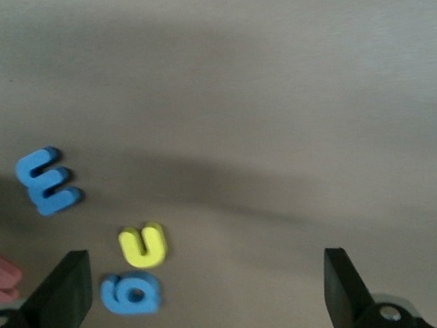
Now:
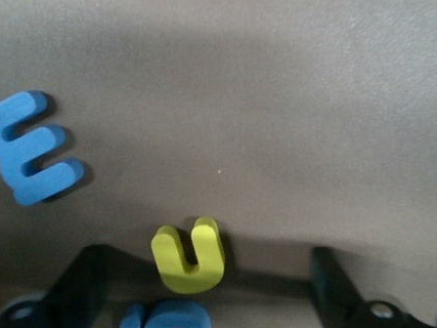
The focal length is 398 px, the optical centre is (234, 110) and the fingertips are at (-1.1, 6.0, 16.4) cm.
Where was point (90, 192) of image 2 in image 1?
[83, 206]
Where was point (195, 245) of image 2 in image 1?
[145, 239]
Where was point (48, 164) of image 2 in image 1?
[57, 190]
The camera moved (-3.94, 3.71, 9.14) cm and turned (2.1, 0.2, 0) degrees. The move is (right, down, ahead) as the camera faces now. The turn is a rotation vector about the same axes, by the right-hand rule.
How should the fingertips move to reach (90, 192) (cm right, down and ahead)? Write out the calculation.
Same point in image 1: (83, 206)
Lens distortion: small
Corrected for the turn = (83, 206) rotated by (-2.1, -0.2, 0) degrees = (80, 222)
Shift in y = 222 − 192 = 30 px
Pixels from centre = 222 − 110 = 112 px
Depth = (focal length × move down − pixels from centre × move ahead) ÷ shift = (398 × 3.71 − 112 × 9.14) ÷ 30 = (1476.58 − 1023.68) ÷ 30 = 452.9 ÷ 30 = 15.1 cm
Right of the camera = (x − centre x) × depth ÷ focal length = (90 − 234) × 15.1 ÷ 398 = -5.5 cm
Down from the camera = (y − centre y) × depth ÷ focal length = (192 − 110) × 15.1 ÷ 398 = 3.1 cm
From the fingertips = (right, down, depth) − fingertips = (-5.5, 3.1, 15.1) − (-1.1, 6.0, 16.4) = (-4.4, -2.9, -1.3) cm
Is that point where the fingertips would close? no
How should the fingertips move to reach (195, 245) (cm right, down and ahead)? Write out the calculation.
Same point in image 1: (145, 239)
Lens distortion: small
Corrected for the turn = (145, 239) rotated by (-2.1, -0.2, 0) degrees = (142, 255)
Shift in x = 142 − 195 = -53 px
Pixels from centre = 142 − 234 = -92 px
Depth = (focal length × move right − pixels from centre × move ahead) ÷ shift = (398 × (-3.94) − (-92) × 9.14) ÷ (-53) = (-1568.12 − (-840.88)) ÷ (-53) = -727.24 ÷ (-53) = 13.7 cm
Right of the camera = (x − centre x) × depth ÷ focal length = (195 − 234) × 13.7 ÷ 398 = -1.3 cm
Down from the camera = (y − centre y) × depth ÷ focal length = (245 − 110) × 13.7 ÷ 398 = 4.6 cm
From the fingertips = (right, down, depth) − fingertips = (-1.3, 4.6, 13.7) − (-1.1, 6.0, 16.4) = (-0.2, -1.4, -2.7) cm
Is that point where the fingertips would close? maybe
